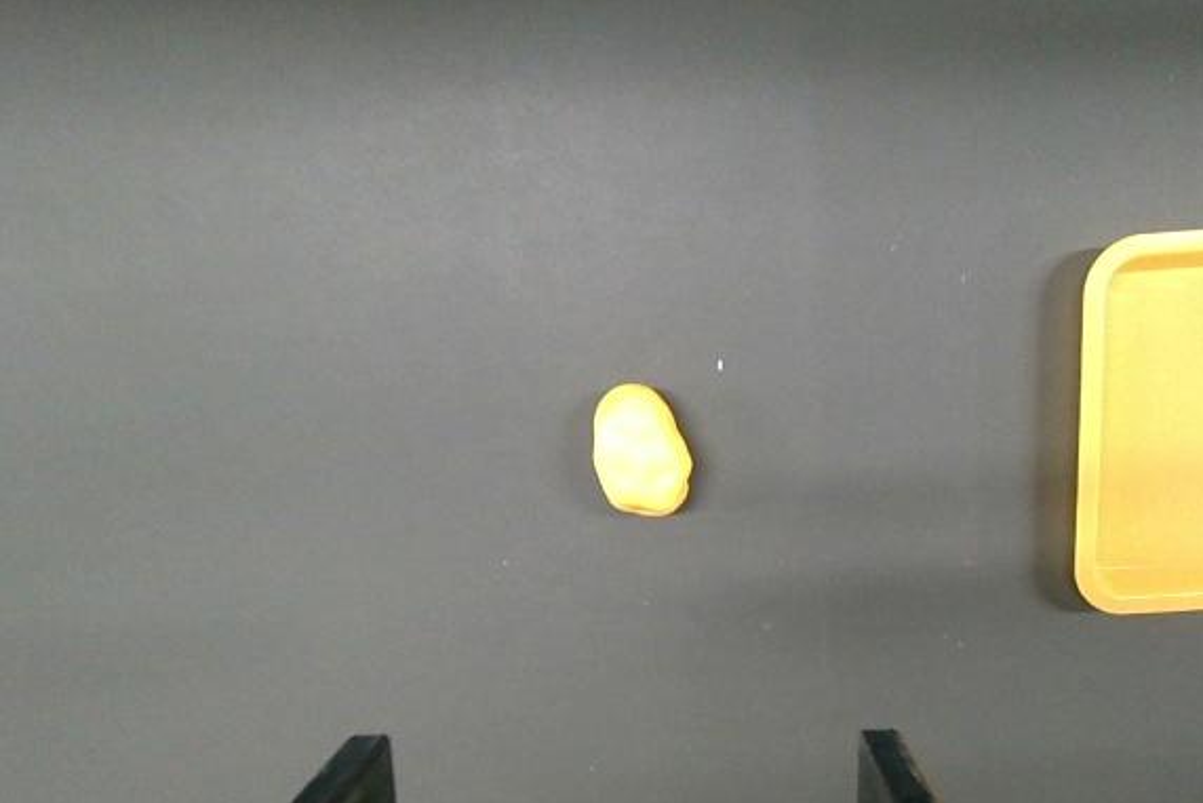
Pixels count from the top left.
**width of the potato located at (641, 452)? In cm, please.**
~6.7 centimeters.

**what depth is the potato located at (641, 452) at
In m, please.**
~0.560 meters.

